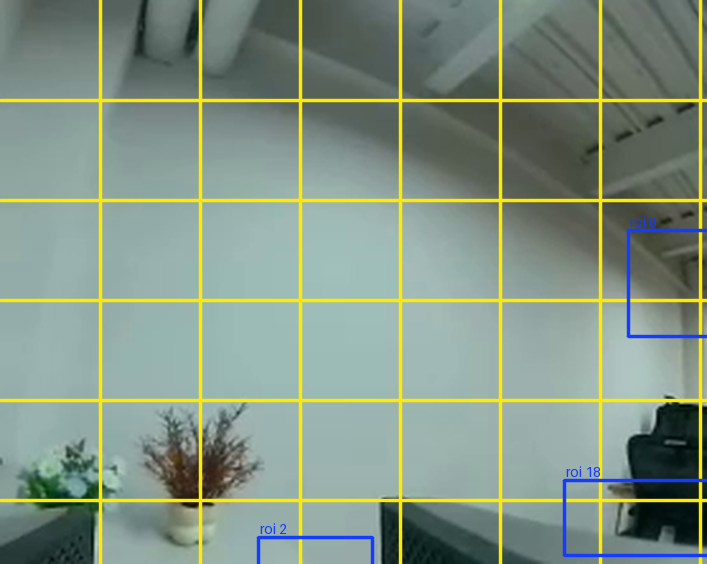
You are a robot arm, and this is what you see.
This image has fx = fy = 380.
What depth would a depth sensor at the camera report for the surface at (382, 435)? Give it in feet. 5.1 feet or so.
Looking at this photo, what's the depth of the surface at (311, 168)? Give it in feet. About 5.2 feet from the camera.
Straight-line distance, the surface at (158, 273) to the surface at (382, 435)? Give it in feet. Roughly 3.6 feet in a straight line.
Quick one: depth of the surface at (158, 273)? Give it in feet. It's roughly 3.9 feet from the lens.
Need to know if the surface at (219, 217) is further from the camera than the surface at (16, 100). yes
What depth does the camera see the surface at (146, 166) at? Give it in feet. 4.0 feet from the camera.
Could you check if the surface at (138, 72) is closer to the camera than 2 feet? no
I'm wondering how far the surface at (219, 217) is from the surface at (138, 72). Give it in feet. I'd say 2.3 feet.
